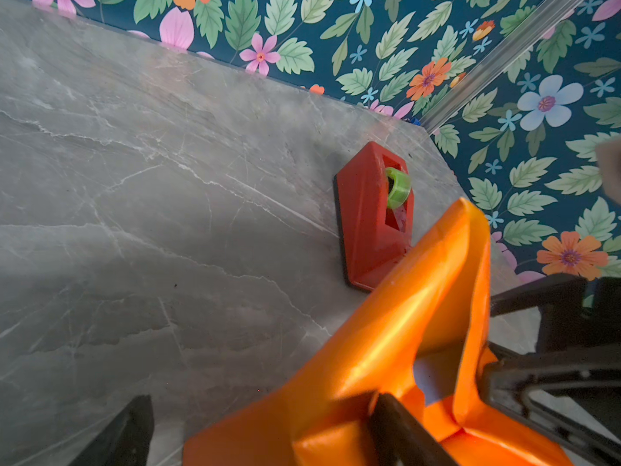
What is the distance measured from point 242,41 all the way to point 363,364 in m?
0.445

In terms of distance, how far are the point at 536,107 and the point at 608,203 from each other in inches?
7.93

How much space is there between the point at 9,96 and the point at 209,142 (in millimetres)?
163

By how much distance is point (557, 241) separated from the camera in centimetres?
62.5

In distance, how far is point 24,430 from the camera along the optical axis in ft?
0.404

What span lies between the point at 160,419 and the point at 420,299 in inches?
3.33

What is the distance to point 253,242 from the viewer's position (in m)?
0.271

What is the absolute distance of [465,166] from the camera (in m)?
0.730

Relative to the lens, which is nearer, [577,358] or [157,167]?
[577,358]

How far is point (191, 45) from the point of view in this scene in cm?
37.9

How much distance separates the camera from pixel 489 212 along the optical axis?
69.8 centimetres

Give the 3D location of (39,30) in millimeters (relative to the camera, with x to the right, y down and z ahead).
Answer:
(-249, -176, 239)

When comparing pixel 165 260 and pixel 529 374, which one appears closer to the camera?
pixel 529 374

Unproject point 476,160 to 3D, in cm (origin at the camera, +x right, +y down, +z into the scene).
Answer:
(35.6, -14.6, 71.5)

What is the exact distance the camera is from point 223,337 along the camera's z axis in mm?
210

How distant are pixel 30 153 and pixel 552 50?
32.29 inches

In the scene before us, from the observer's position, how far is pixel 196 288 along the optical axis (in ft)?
0.704

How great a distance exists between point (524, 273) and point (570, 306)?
0.543 m

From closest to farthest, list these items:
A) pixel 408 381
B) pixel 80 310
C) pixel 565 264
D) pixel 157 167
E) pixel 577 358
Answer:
pixel 408 381 → pixel 577 358 → pixel 80 310 → pixel 157 167 → pixel 565 264

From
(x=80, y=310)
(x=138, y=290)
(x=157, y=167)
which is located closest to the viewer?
(x=80, y=310)

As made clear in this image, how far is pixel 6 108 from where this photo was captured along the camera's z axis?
0.621 ft

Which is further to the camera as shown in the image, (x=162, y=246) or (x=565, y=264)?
(x=565, y=264)

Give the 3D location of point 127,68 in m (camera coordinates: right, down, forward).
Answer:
(-0.189, -0.158, 0.280)
